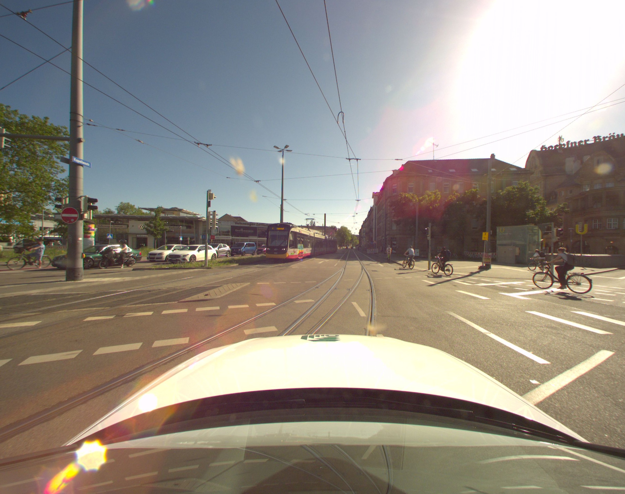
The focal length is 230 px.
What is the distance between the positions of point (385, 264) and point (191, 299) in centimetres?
1867

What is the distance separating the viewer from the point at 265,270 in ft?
49.9

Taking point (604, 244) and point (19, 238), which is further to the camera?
point (604, 244)

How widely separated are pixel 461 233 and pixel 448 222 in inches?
305

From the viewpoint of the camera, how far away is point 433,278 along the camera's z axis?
1250cm

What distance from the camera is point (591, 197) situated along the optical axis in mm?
41223

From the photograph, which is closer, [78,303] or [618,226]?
[78,303]

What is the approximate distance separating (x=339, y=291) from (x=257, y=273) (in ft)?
20.1

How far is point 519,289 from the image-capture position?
31.5ft

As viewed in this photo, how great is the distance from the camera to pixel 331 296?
7617mm

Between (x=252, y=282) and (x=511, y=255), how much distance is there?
28188 millimetres

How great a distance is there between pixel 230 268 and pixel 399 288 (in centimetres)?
1106

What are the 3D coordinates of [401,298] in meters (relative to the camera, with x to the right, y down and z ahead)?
(2.66, 1.64, 7.38)

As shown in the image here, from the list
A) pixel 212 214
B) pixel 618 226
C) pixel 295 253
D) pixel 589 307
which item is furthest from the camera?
pixel 618 226

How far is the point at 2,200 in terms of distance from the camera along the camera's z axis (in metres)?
25.6

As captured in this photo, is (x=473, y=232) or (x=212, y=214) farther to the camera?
(x=473, y=232)

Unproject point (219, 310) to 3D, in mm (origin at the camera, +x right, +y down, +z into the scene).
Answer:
(-2433, 1577, 5813)

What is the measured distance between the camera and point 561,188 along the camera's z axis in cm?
4781

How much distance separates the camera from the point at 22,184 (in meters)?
27.0

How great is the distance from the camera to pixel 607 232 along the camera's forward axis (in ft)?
128

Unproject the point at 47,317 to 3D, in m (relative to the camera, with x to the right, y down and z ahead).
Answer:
(-5.87, 1.55, 5.09)

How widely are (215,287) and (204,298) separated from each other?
6.21 ft

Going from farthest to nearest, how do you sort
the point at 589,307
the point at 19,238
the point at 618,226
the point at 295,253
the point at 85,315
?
the point at 618,226
the point at 19,238
the point at 295,253
the point at 589,307
the point at 85,315
